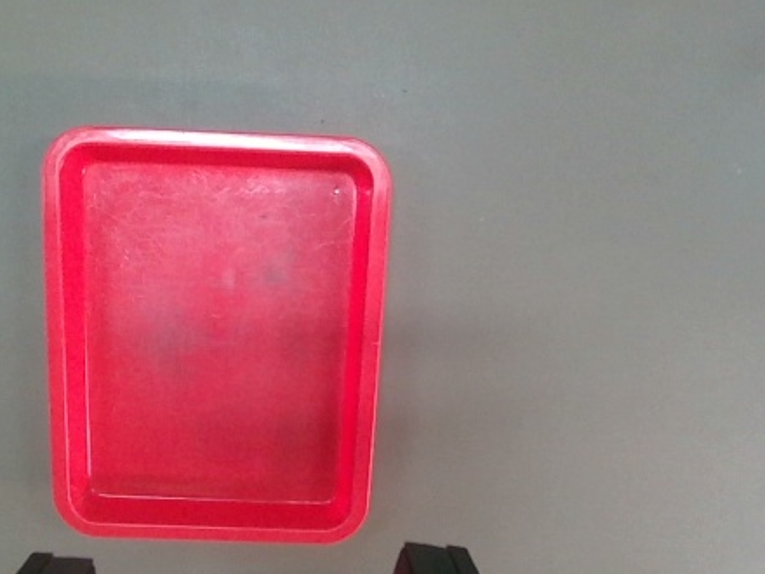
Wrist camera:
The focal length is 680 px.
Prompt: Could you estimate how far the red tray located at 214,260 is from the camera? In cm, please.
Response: 54.9

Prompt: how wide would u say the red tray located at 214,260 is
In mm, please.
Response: 261

